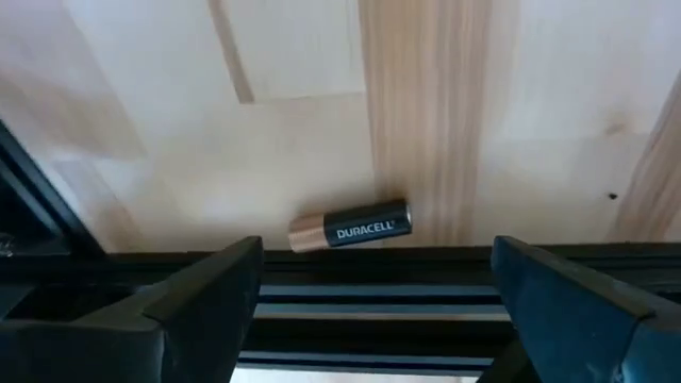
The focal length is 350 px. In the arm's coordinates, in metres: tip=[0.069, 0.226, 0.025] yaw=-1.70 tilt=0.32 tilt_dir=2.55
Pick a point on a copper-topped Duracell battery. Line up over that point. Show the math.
Copper-topped Duracell battery: at (379, 221)
Going straight down, the gripper lands at: (384, 200)
Gap right in the picture ≈ -0.001 m
Gap up in the picture ≈ -0.007 m
Picture right, in the arm's axes = (cos(yaw), sin(yaw)) = (cos(-1.70), sin(-1.70)) = (-0.129, -0.992)
Picture up, in the arm's axes = (-sin(yaw), cos(yaw)) = (0.992, -0.129)
Move = gap right * picture right + gap up * picture up = -0.001 * (-0.129, -0.992) + (-0.007) * (0.992, -0.129) = (-0.007, 0.002) m
New position = tip + move = (0.069, 0.226) + (-0.007, 0.002) = (0.062, 0.228) m
Distance to move = sqrt((-0.007)^2 + 0.002^2) = 0.007 m
Already lined up (within 0.02 m)? 0.007 < 0.02, so yes
